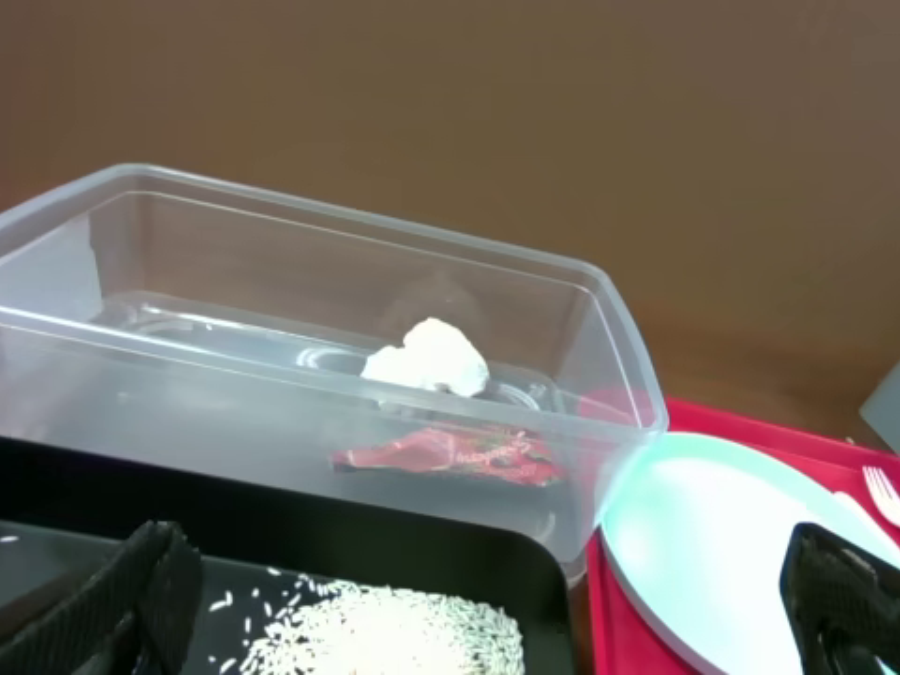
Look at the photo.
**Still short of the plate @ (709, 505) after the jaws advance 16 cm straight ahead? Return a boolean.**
True

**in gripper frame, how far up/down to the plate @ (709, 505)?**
0.189 m down.

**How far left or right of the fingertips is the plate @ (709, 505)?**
0.136 m right.

